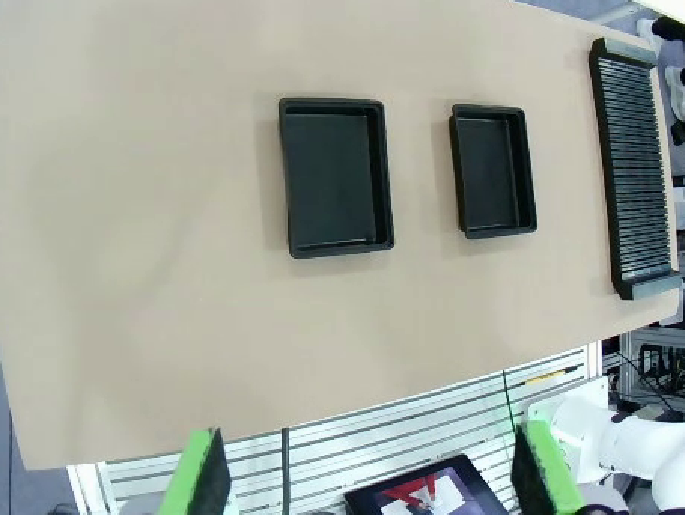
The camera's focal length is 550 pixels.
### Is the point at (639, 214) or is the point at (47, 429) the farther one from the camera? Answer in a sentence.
My answer is the point at (639, 214).

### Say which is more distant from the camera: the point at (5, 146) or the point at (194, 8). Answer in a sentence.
The point at (194, 8) is further away.

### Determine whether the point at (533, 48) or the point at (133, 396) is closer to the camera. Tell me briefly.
The point at (133, 396), by the look of it.

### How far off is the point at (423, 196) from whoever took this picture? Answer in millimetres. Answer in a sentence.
That's 731 mm.

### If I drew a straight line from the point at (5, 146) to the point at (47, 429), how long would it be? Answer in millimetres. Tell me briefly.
Around 315 mm, point to point.

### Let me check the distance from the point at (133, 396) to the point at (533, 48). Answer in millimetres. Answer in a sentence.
That's roughly 793 mm.

